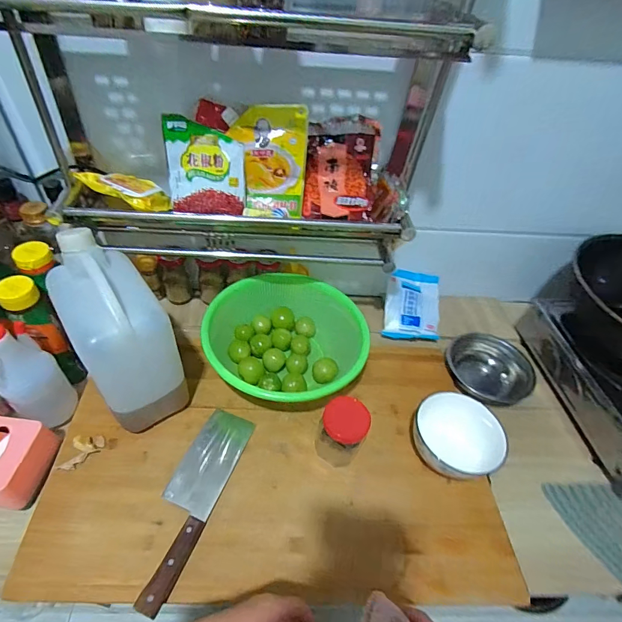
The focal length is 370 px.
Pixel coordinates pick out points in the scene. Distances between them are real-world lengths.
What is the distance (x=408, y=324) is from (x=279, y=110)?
1.557 feet

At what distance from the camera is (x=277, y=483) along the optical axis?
21.84 inches

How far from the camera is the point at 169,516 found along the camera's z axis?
0.50 m

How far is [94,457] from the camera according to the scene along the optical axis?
0.54 meters

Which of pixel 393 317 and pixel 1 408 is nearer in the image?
pixel 1 408

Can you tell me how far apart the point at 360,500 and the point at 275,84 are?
0.65 metres

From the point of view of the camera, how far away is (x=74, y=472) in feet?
1.69

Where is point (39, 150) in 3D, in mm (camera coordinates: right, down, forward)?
(-479, -279, 638)

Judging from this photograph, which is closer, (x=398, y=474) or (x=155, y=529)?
(x=155, y=529)

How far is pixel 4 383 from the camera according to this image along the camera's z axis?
490 millimetres

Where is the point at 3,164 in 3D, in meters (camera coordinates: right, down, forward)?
(-0.509, -0.238, 0.591)

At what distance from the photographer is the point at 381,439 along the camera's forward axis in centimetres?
62.7

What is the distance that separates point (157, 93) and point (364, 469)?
2.201 ft

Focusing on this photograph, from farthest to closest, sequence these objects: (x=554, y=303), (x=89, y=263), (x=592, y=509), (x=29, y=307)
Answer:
(x=554, y=303) → (x=592, y=509) → (x=29, y=307) → (x=89, y=263)

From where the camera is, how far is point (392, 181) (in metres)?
0.64

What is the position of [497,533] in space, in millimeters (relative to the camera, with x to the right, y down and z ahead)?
(269, 327, 542)

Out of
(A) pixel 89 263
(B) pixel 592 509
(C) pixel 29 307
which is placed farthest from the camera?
(B) pixel 592 509

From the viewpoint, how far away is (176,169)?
579mm

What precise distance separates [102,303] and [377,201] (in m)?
0.47

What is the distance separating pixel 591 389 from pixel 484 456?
11.05 inches

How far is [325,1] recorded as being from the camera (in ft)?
1.74

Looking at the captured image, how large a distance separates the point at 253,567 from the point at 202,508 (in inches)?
4.13

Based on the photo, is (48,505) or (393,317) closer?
(48,505)
